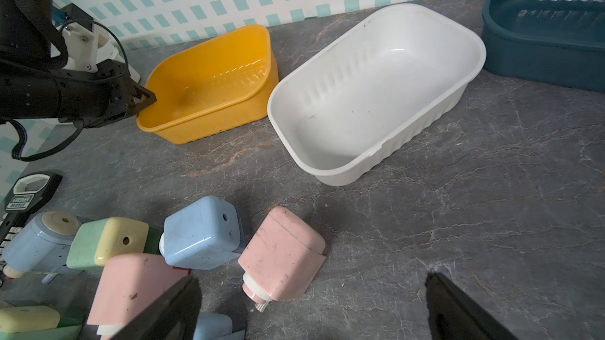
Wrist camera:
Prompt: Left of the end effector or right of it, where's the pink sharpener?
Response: Left.

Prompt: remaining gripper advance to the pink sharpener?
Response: 8.7 centimeters.

